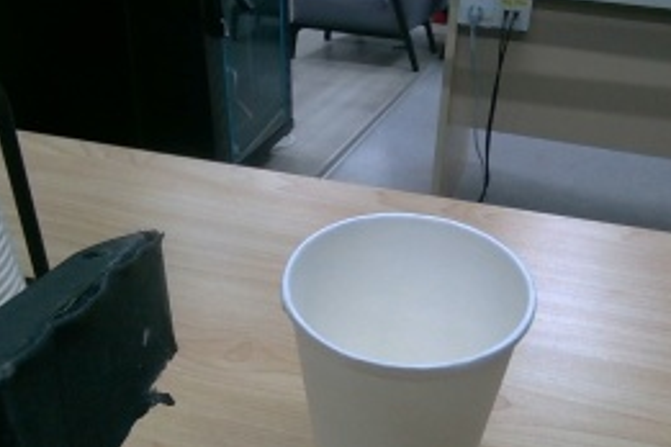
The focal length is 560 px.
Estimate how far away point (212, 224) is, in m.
0.36
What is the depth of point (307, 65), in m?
3.24
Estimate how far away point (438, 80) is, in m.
3.15
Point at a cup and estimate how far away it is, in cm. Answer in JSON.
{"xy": [407, 291], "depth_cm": 20.6}
